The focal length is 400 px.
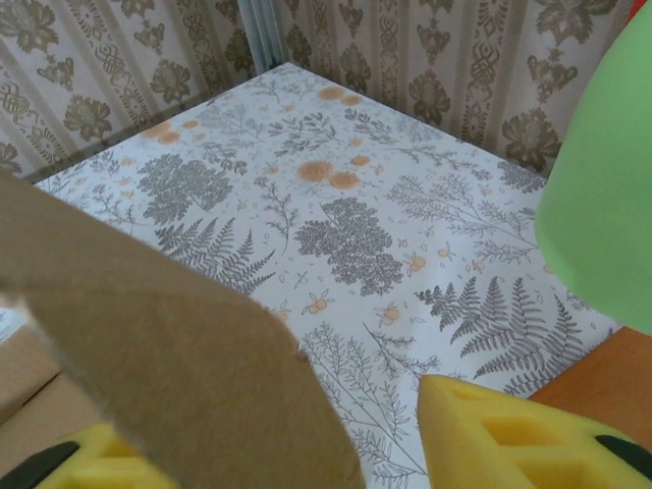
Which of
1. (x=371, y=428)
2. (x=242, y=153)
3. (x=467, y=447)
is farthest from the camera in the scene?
(x=242, y=153)

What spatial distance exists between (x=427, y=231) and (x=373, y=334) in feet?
0.399

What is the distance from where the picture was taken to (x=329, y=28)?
57.8cm

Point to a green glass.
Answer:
(601, 173)

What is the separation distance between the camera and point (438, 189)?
41.9 centimetres

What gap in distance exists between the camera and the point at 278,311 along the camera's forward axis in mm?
346

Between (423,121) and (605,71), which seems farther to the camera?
(423,121)

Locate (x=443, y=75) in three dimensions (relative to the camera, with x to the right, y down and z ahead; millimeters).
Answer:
(135, -197, 464)

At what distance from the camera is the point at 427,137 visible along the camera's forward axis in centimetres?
48.4

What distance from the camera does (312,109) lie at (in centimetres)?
56.4

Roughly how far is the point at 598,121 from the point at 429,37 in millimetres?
402

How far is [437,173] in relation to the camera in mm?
437

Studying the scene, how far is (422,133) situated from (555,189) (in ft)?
1.251

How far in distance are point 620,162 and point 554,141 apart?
0.347 meters

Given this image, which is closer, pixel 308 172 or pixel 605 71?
pixel 605 71

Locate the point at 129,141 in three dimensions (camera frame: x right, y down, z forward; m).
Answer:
(-0.290, -0.150, 0.575)

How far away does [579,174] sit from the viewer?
4.52 inches

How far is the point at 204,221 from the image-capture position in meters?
0.437
